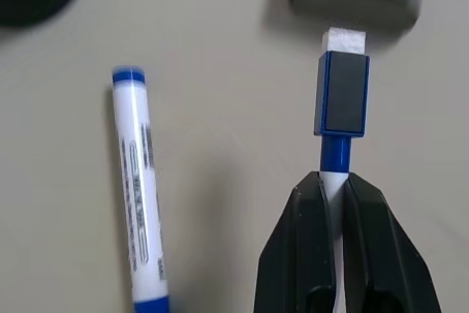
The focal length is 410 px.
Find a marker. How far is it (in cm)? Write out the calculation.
Pixel: (128, 82)
Opposite edges: (127, 227), (159, 224)
Span in pixels = √((159 - 127)² + (227 - 224)²) = 32 px
Real span ≈ 1.3 cm
Depth = focal length × real span / span in pixels = 410 × 1.3 / 32 = 16.7 cm
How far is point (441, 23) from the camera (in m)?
0.21
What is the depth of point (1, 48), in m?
0.19
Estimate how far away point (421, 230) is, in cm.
18.9
